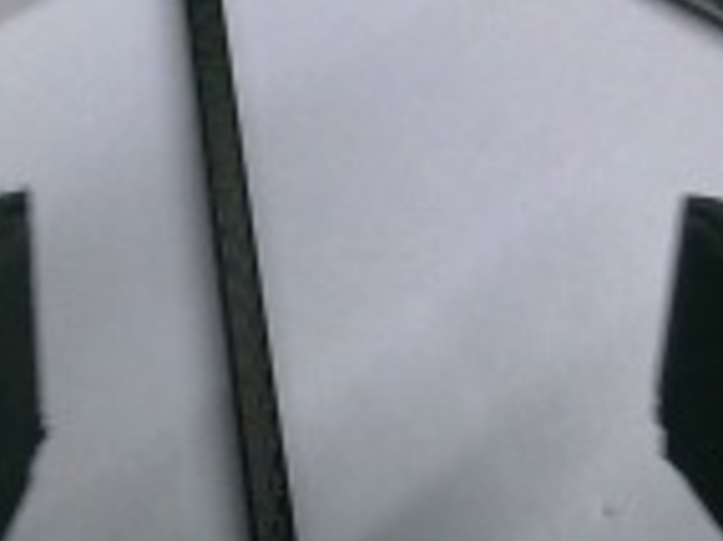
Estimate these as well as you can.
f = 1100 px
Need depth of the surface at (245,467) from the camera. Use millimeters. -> 128 mm.
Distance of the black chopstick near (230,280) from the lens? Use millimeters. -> 138 mm.
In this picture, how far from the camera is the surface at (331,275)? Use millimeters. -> 142 mm.
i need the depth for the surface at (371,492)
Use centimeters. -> 13 cm.
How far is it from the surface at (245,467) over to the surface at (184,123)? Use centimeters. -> 5 cm.
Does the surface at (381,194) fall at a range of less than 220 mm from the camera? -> Yes.
